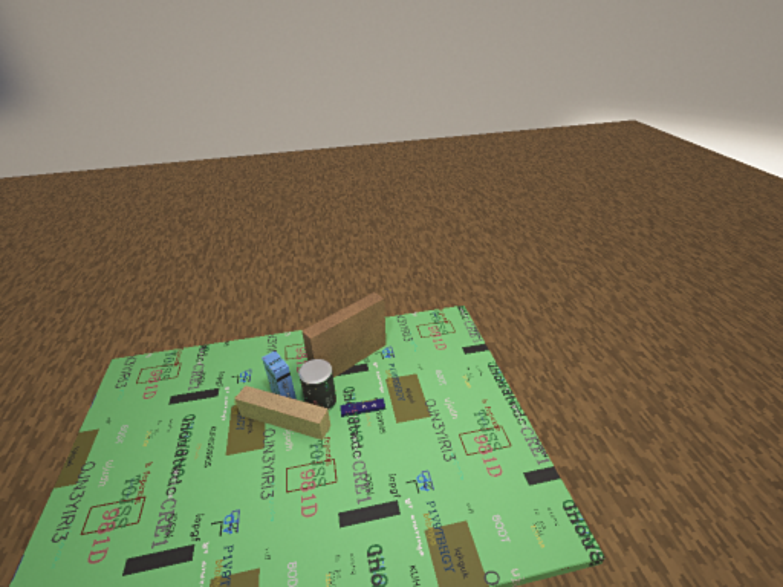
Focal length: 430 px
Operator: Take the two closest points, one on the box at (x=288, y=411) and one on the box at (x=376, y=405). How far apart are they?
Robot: 3 centimeters
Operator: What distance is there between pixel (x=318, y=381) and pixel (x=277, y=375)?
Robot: 9 centimeters
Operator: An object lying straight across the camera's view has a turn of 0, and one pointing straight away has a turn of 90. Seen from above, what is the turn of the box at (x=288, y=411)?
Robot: 19 degrees
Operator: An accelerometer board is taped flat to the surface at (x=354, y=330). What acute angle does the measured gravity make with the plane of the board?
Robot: 0 degrees
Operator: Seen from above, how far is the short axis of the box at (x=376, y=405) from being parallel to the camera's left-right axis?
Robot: 80 degrees
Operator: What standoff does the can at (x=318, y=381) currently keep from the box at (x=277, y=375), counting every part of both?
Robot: 2 centimeters
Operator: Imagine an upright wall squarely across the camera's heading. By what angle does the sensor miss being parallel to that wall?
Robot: 36 degrees
